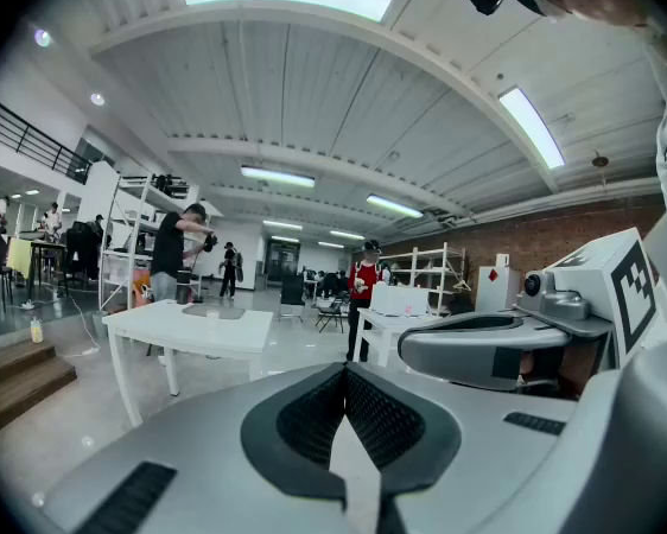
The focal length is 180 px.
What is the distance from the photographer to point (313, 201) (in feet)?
15.10

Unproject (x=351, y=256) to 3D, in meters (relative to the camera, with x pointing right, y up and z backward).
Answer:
(0.657, 0.365, -6.401)

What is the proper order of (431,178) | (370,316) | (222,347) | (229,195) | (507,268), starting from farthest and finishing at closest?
(229,195) → (431,178) → (507,268) → (370,316) → (222,347)

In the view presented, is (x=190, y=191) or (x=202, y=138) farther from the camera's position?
(x=190, y=191)

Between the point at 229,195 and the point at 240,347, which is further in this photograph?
the point at 229,195

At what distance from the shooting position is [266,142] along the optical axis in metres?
2.42

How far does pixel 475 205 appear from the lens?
123.87 inches

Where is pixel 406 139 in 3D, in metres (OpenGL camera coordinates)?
(0.932, 1.697, -1.972)

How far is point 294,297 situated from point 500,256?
4.00 m

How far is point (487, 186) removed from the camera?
2401 millimetres

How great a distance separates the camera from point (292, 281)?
396.7cm

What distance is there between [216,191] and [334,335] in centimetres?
452.0

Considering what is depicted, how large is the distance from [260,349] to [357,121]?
2493 mm

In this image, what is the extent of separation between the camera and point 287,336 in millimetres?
2895

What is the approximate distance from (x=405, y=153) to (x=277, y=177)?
2046 millimetres

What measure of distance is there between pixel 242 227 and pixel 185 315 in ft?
19.61

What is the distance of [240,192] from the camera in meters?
4.22

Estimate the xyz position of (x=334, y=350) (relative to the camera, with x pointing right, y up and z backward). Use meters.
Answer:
(-0.003, -1.268, -2.565)

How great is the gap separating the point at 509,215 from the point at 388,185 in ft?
7.56

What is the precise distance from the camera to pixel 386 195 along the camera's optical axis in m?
3.66

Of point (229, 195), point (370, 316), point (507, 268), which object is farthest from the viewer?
point (229, 195)

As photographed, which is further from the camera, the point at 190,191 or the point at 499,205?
the point at 190,191

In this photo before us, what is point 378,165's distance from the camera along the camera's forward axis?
269.0 cm
